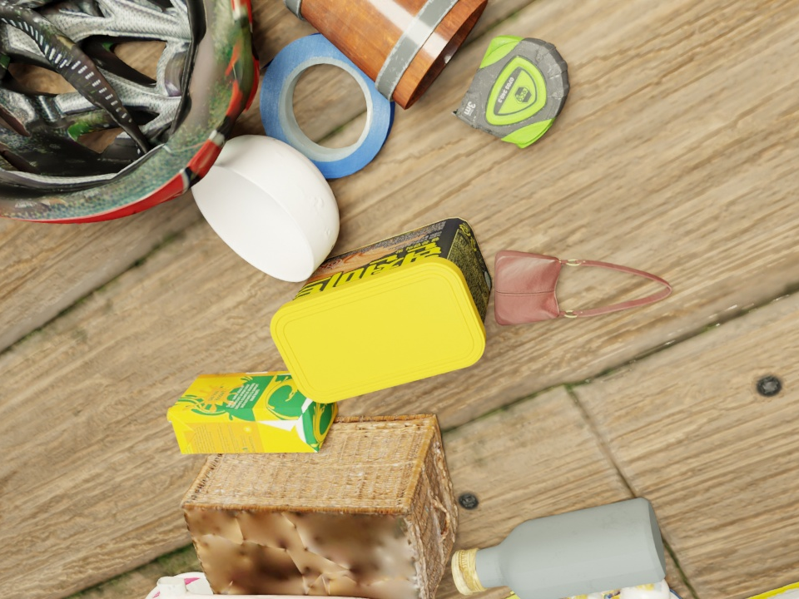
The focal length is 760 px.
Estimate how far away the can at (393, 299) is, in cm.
52.0
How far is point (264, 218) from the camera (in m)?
0.491
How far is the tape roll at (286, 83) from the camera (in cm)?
51.4
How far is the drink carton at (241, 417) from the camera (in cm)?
60.9
